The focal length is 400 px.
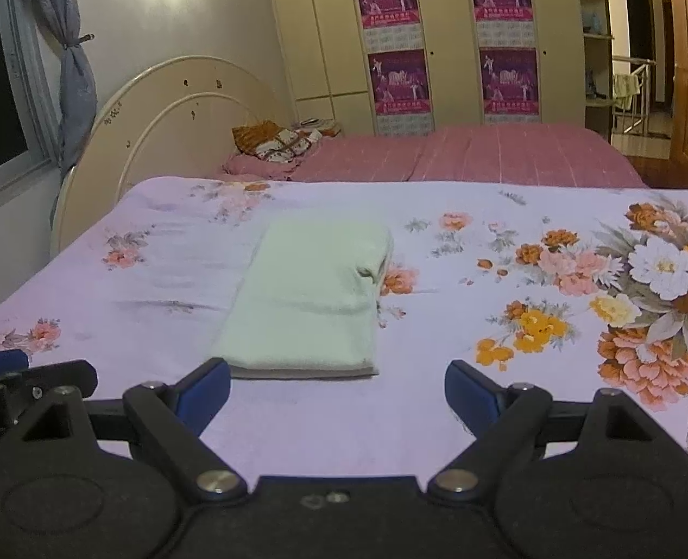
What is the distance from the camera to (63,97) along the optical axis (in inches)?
41.44

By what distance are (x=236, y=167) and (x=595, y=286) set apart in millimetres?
1807

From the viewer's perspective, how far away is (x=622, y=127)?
350.2cm

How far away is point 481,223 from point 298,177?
1388mm

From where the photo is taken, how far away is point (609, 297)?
1.391ft

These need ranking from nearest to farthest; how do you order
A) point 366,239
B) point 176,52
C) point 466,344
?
point 466,344, point 366,239, point 176,52

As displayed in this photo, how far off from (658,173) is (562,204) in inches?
117.11

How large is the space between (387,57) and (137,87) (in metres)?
1.73

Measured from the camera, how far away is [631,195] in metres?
0.62

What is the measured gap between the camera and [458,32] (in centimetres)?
223.3

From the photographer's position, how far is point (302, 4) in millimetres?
2328

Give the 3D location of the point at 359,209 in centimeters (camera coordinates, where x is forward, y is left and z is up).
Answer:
(71.6, -2.8, 12.4)

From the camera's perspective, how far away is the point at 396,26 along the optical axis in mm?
2305

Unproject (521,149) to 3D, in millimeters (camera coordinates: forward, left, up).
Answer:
(1685, -823, 602)

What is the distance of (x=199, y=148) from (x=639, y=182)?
197.0cm

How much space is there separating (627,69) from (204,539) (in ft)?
17.68

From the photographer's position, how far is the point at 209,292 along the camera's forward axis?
1.861 feet

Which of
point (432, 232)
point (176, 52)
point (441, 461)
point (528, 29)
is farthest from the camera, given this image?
point (528, 29)

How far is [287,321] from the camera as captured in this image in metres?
0.45

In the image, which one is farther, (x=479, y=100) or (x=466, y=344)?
(x=479, y=100)

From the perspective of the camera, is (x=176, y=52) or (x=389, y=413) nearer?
(x=389, y=413)

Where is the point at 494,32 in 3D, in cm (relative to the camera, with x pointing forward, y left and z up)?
(216.3, -99.3, 161.8)
